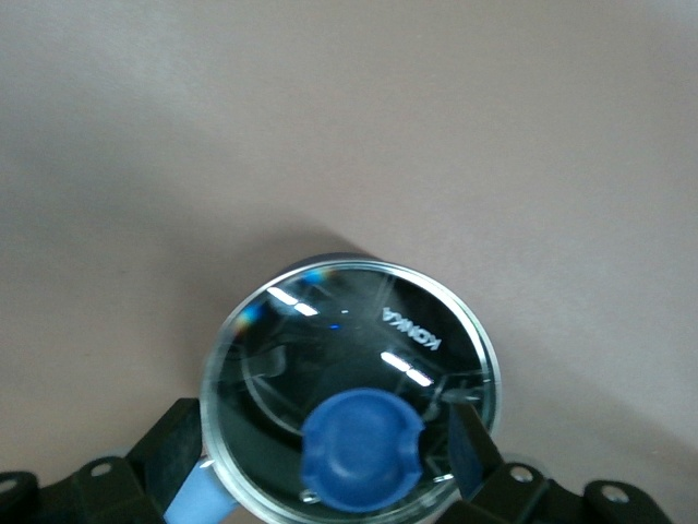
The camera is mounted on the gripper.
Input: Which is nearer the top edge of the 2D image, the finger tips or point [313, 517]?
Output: the finger tips
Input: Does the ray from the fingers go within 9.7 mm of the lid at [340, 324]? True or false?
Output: false
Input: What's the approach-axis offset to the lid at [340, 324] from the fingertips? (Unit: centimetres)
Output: 7.3
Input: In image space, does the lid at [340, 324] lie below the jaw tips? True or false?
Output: false
